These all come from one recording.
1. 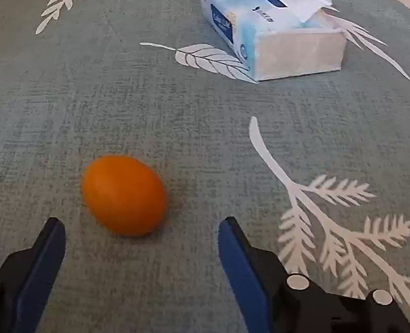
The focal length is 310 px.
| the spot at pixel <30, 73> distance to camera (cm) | 22.7 |
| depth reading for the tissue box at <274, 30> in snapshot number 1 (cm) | 20.0 |
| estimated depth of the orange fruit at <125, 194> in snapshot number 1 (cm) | 13.5 |
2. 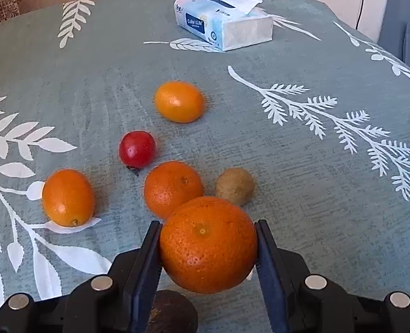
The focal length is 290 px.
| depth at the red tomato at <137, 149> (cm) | 20.6 |
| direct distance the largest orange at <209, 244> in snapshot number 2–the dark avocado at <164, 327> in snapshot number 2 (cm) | 5.6 |
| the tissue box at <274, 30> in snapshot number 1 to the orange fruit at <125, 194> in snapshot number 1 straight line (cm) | 15.4 |
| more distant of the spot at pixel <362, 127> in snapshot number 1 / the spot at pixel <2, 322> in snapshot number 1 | spot at pixel <362, 127> in snapshot number 1 |
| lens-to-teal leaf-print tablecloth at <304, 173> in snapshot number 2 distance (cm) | 22.2 |
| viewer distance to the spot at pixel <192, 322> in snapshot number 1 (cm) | 12.7 |
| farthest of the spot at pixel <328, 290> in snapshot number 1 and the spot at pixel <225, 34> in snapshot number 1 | spot at pixel <225, 34> in snapshot number 1 |
